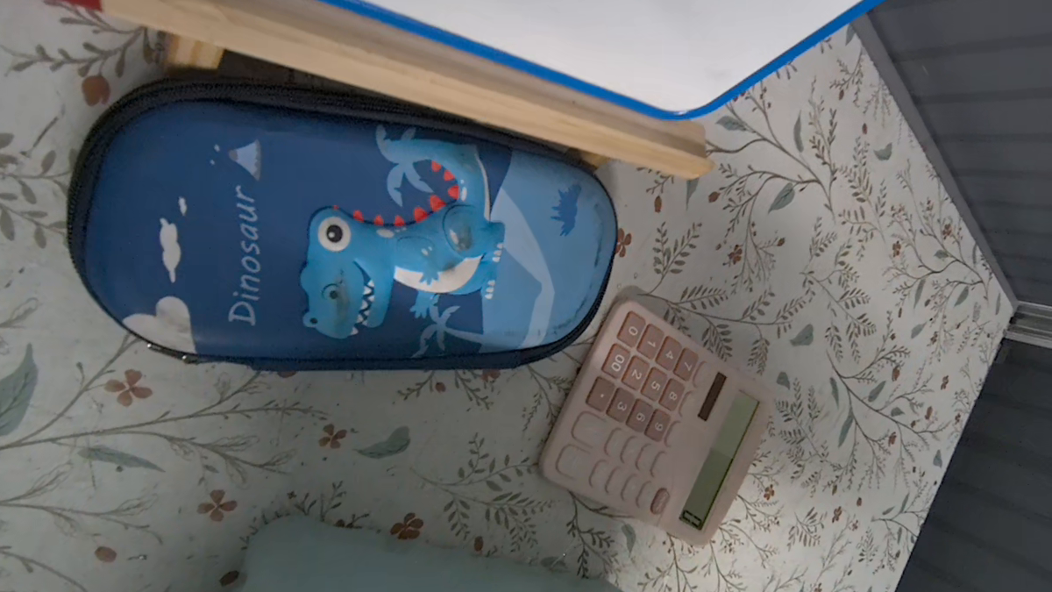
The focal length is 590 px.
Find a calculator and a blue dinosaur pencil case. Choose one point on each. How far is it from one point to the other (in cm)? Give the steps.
Calculator: at (655, 438), depth: about 39.4 cm
Blue dinosaur pencil case: at (293, 226), depth: about 23.3 cm
Difference across the image: about 18.8 cm
Depth difference = 39.4 - 23.3 = 16.1 cm
Distance = sqrt(difference across the image^2 + depth difference^2) = sqrt(18.8^2 + 16.1^2) = 24.8 cm
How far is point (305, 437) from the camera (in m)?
0.29
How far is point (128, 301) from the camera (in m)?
0.21
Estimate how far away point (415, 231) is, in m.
0.26
